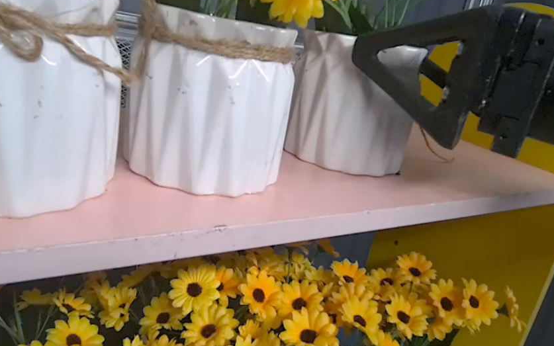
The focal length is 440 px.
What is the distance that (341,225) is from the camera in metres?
0.237

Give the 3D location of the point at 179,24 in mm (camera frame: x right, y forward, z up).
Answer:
(-45, 201, 63)

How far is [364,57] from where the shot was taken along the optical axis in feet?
0.836

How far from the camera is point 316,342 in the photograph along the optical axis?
300 millimetres

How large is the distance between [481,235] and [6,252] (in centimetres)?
45.7

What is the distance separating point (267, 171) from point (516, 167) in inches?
11.38

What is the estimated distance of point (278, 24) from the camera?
0.222 meters

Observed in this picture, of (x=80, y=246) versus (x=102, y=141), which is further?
(x=102, y=141)

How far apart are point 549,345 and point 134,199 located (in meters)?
0.818

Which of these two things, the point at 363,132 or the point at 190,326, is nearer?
the point at 363,132

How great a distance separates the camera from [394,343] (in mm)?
367

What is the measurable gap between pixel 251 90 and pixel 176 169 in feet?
0.167

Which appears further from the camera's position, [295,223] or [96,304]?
[96,304]

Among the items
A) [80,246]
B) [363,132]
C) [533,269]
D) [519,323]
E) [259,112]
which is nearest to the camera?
[80,246]

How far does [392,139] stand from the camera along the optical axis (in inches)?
11.24

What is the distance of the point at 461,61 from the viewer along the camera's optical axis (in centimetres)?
23.1

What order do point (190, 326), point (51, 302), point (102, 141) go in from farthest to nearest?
point (51, 302) → point (190, 326) → point (102, 141)

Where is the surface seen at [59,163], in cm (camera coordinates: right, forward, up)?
(-8.5, 16.7, 0.3)

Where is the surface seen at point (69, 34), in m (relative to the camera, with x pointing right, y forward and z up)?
(-0.077, 0.159, 0.047)

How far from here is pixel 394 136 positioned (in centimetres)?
28.5

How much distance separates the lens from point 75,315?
30.9 cm

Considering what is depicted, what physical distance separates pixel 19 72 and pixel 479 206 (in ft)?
0.923

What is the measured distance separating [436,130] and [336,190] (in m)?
0.062
